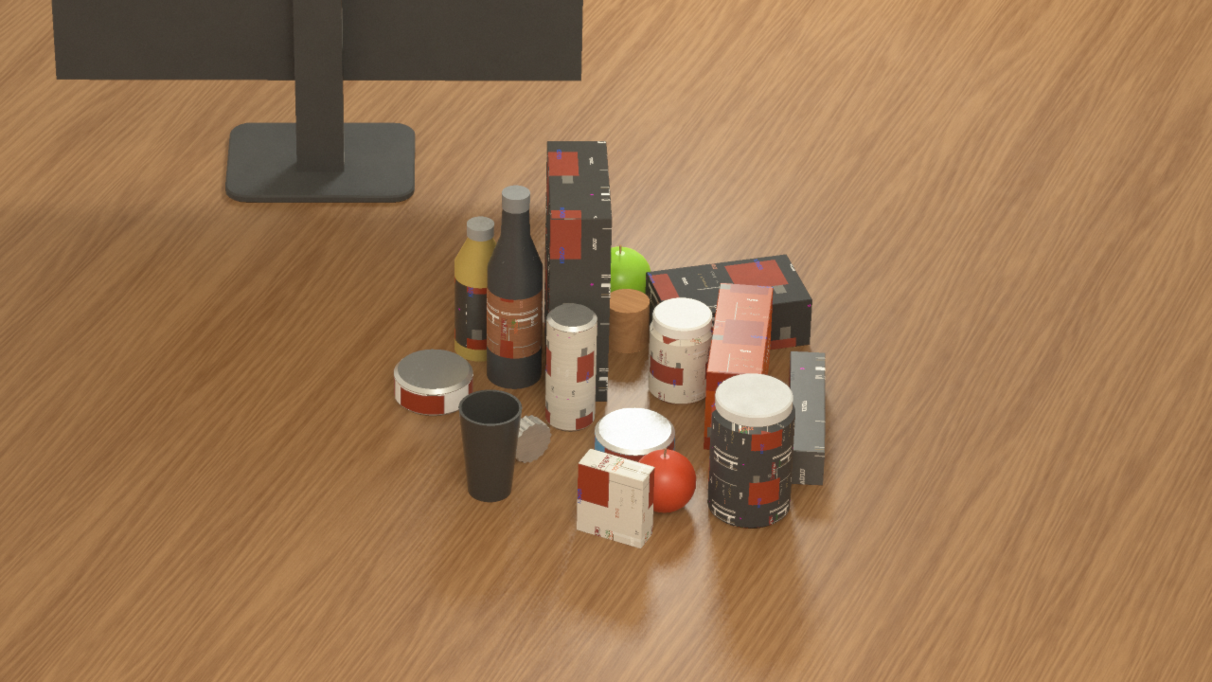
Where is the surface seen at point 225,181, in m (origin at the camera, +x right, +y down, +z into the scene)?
(-0.443, -0.186, 4.715)

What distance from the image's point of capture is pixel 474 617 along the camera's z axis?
159.25 inches

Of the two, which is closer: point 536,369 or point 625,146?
point 536,369

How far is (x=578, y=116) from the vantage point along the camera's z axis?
15.992 feet

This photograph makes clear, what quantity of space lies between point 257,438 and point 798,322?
614mm

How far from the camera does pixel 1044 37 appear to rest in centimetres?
506.1

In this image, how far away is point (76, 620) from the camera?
4026mm

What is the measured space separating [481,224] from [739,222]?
16.98 inches

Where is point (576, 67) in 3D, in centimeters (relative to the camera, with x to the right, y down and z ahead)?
(-3.5, -31.7, 469.9)

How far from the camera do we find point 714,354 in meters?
4.27

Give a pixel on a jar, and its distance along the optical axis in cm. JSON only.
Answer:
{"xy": [751, 451], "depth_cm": 411.9}

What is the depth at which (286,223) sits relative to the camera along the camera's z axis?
4657 mm

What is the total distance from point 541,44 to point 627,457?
2.136ft

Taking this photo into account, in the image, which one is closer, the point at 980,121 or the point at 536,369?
the point at 536,369

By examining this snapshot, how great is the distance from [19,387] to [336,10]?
0.59m

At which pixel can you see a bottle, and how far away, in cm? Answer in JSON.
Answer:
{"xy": [472, 289], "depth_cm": 437.7}

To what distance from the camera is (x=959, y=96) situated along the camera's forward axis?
16.189ft

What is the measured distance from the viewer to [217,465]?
4.25 m
